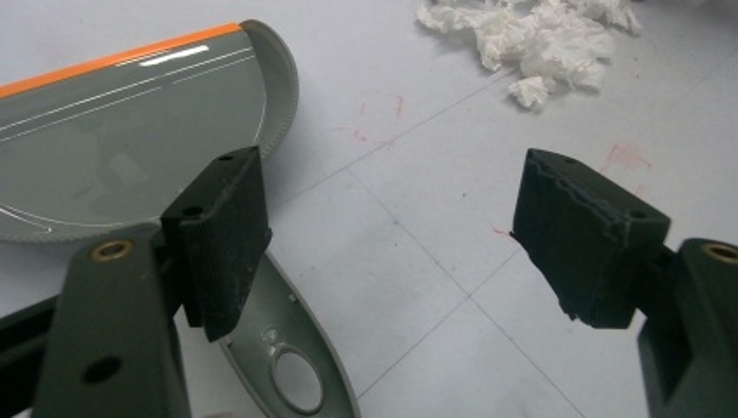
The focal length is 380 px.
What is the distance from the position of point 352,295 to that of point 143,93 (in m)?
0.171

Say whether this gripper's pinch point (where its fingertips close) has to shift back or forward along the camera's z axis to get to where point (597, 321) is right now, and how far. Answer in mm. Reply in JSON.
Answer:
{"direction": "back", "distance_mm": 25}

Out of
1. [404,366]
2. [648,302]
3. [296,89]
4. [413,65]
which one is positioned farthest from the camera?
[413,65]

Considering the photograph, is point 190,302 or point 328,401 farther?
point 328,401

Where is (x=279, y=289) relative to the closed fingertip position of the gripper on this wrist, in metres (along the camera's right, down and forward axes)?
(-0.037, 0.034, 0.028)

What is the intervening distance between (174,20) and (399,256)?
230mm

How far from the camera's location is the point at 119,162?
19.5 centimetres

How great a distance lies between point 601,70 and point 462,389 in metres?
0.258

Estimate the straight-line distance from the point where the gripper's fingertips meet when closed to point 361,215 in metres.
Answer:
0.088

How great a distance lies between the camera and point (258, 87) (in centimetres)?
23.3

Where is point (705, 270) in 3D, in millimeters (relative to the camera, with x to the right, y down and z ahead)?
(59, 11, 66)

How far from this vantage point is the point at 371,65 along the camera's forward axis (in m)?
0.259

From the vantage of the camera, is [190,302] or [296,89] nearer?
[190,302]

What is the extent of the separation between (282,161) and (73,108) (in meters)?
0.120

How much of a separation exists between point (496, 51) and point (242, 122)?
18.4 cm

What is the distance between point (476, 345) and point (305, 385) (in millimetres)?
77

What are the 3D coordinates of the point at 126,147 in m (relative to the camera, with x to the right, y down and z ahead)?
(-0.130, -0.033, 0.200)

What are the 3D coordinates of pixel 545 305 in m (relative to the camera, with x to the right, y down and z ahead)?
(0.084, 0.046, 0.179)

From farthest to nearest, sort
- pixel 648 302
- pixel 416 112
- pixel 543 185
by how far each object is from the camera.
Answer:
pixel 416 112 > pixel 543 185 > pixel 648 302

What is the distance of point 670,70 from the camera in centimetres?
29.1

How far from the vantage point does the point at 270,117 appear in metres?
0.215

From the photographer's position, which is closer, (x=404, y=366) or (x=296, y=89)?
(x=404, y=366)

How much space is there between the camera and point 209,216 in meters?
0.075

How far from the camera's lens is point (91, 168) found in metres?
0.191

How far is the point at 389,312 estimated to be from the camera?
16.9 centimetres

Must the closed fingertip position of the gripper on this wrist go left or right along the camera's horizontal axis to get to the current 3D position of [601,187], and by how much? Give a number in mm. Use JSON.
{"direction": "right", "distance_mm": 49}

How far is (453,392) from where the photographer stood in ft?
0.504
